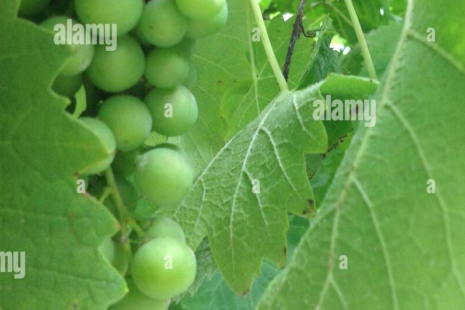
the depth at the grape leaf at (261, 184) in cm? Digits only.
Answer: 25.6
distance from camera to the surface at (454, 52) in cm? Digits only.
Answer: 20.2
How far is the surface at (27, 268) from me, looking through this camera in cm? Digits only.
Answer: 20.6
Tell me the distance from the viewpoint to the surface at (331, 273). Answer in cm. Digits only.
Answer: 20.5
